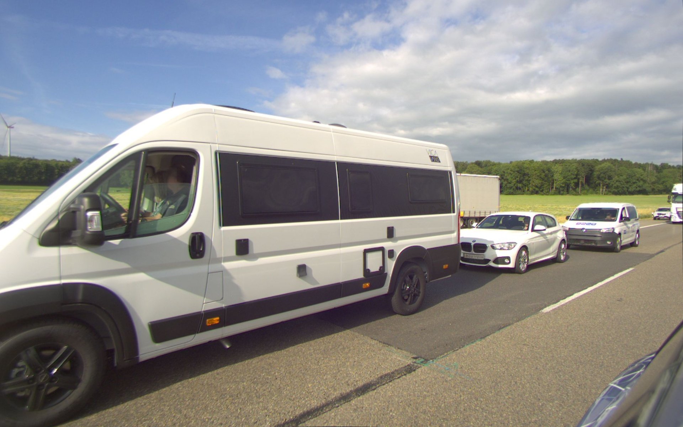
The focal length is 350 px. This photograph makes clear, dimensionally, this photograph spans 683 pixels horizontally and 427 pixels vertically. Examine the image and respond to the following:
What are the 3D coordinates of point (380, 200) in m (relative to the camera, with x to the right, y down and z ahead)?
(0.56, -0.11, 4.50)

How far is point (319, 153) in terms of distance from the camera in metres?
3.98

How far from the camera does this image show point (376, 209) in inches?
177

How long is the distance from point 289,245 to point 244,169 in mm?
875

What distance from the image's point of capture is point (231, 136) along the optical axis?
3329mm

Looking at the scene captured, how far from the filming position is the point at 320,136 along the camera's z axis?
13.3 ft

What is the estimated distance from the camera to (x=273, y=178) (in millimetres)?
3534

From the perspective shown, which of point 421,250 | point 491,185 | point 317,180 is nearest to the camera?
point 317,180

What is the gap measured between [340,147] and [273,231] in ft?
4.35

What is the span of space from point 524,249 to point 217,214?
7381 mm

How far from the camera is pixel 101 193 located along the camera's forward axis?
166 inches

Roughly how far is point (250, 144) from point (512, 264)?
685cm

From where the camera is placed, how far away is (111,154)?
8.95 ft

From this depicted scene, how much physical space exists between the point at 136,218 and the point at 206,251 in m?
0.83

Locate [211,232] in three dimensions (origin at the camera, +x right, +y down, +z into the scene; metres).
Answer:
(-1.12, 0.19, 3.13)

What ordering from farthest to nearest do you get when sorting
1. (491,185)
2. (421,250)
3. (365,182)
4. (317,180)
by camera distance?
(491,185) > (421,250) > (365,182) > (317,180)

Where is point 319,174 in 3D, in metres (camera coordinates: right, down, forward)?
(-0.19, -0.38, 3.96)

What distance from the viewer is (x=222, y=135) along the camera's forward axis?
129 inches

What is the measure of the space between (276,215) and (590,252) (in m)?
12.7

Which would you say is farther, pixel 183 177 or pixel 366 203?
pixel 366 203

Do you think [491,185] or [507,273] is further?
[491,185]

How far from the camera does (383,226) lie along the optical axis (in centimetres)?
457
